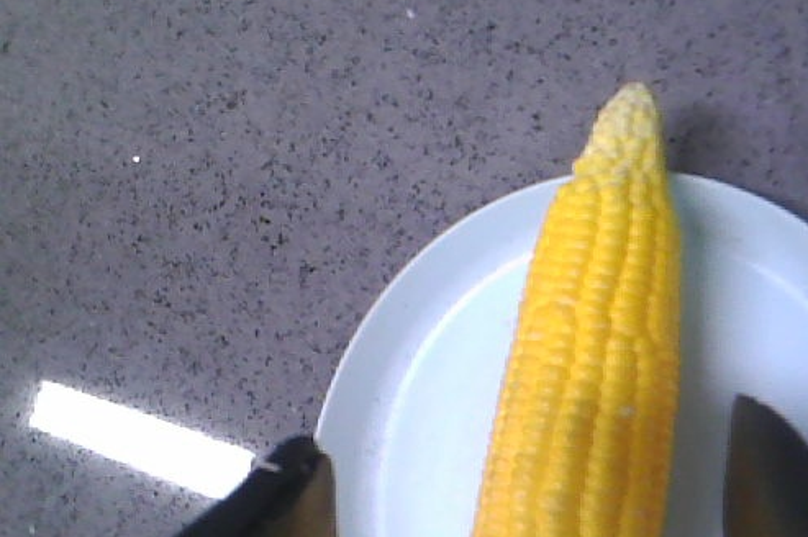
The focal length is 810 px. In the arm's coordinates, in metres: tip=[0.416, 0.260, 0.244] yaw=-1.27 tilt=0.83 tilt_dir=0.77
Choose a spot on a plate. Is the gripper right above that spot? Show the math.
Plate: pixel (790, 328)
Spot straight below the gripper: (738, 527)
Error right in the image ≈ 0.022 m
Error up in the image ≈ 0.050 m
Image right, in the arm's axes = (cos(yaw), sin(yaw)) = (cos(-1.27), sin(-1.27)) = (0.296, -0.955)
Image up, in the arm's axes = (-sin(yaw), cos(yaw)) = (0.955, 0.296)
Move = error right × image right + error up × image up = 0.022 × (0.296, -0.955) + 0.050 × (0.955, 0.296) = (0.054, -0.006) m
New position = tip + move = (0.416, 0.260) + (0.054, -0.006) = (0.470, 0.254) m
Distance to move = √(0.054² + (-0.006)²) = 0.054 m
Lined up (within 0.02 m)? 0.054 ≥ 0.02, so no
